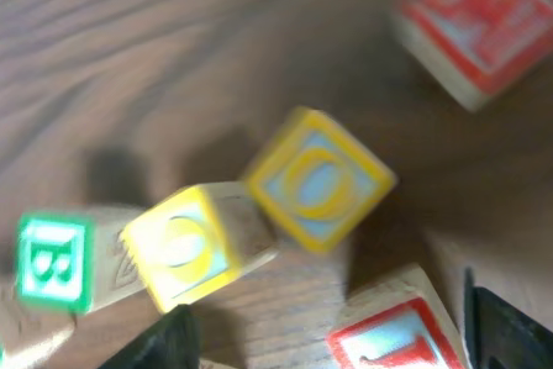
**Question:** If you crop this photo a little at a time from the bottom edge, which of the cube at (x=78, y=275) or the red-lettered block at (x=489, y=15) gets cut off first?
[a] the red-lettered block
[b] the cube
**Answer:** [b]

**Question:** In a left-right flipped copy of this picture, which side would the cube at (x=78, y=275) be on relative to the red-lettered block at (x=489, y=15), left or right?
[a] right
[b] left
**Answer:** [a]

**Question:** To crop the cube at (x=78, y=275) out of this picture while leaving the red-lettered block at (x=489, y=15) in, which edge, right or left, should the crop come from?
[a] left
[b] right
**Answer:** [a]

